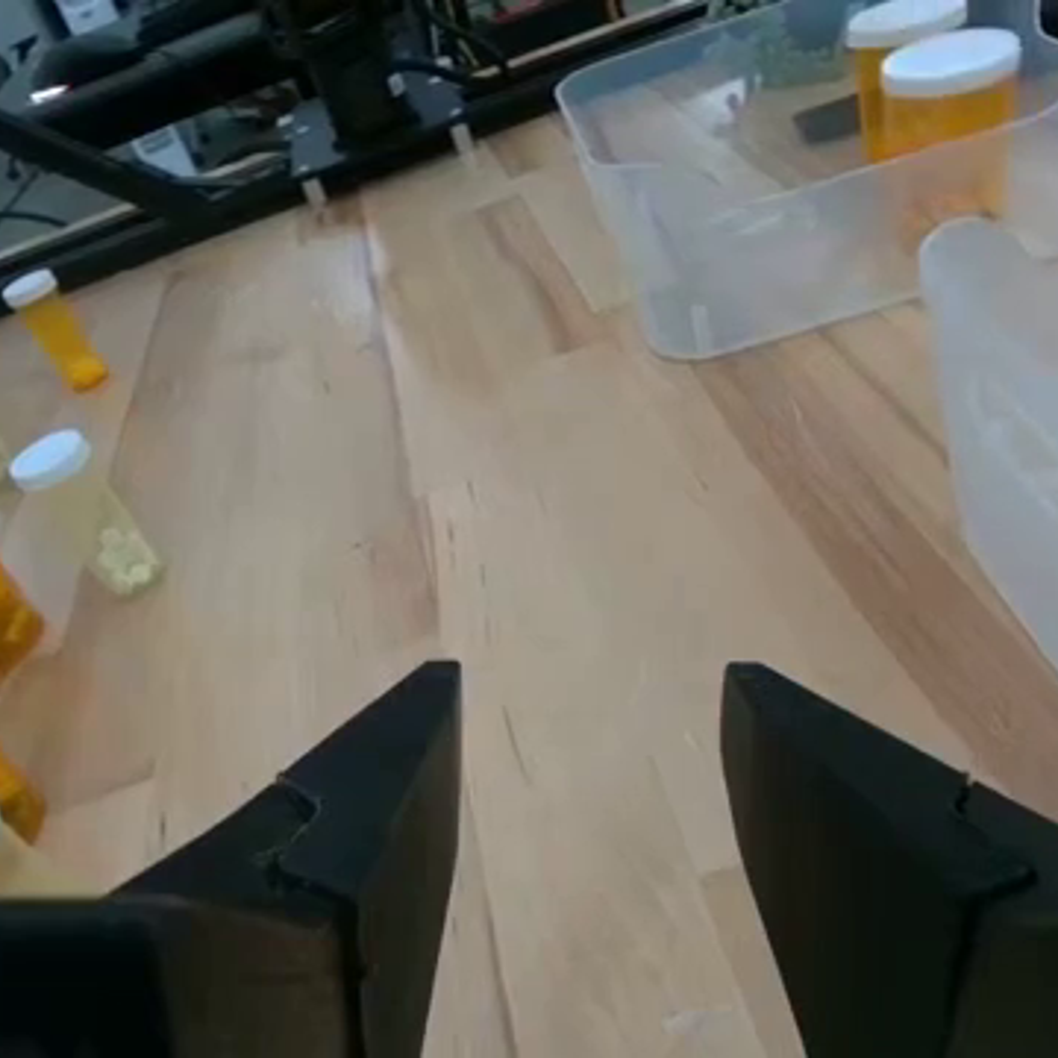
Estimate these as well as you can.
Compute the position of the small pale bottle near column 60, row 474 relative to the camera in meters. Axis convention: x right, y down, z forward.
(-0.153, -0.020, 0.321)
